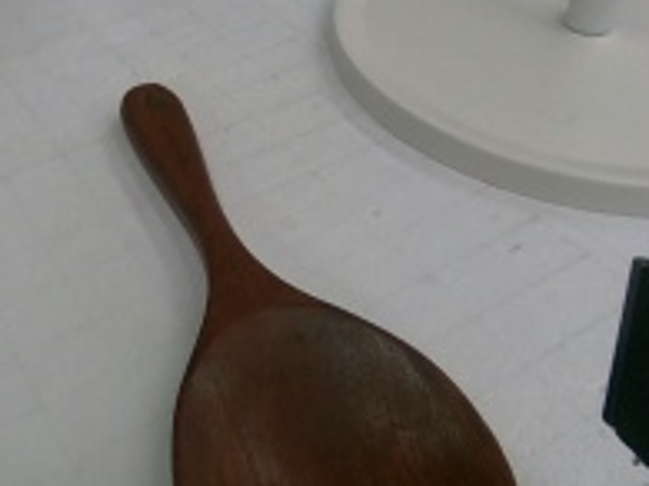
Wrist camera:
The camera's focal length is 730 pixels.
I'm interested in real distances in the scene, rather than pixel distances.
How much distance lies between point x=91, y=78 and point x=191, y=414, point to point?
about 18.0 cm

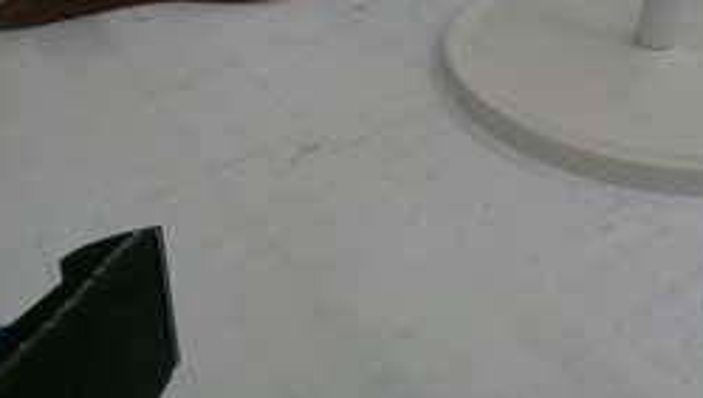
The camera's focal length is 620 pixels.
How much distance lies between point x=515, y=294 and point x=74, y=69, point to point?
about 27.4 cm

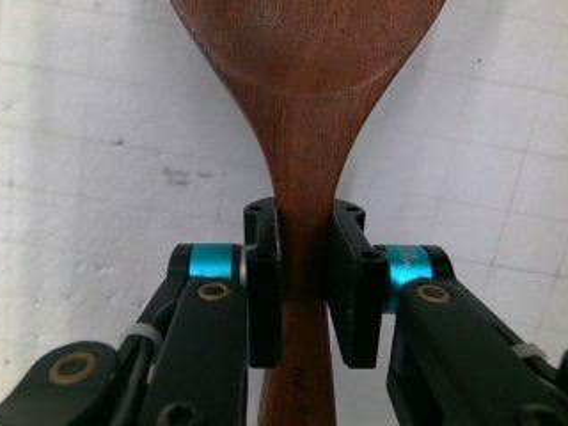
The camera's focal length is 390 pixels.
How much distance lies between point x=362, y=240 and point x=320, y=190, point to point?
about 1.4 cm

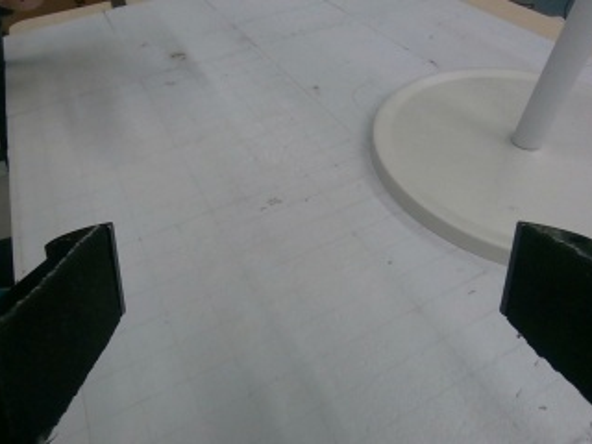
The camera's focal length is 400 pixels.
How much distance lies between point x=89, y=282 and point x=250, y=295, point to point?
about 14.5 cm

